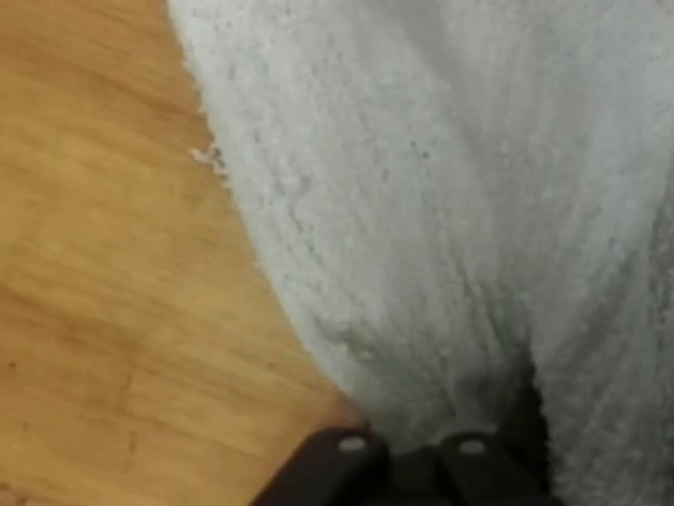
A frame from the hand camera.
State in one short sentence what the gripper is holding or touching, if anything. The gripper is touching a white, fuzzy cloth that looks like a towel.
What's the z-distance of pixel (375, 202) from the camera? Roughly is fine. About 15 centimetres
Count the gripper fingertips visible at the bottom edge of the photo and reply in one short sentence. There are two gripper fingertips visible.
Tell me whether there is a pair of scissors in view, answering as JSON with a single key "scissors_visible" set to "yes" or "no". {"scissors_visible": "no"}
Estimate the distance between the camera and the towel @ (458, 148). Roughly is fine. About 15 centimetres
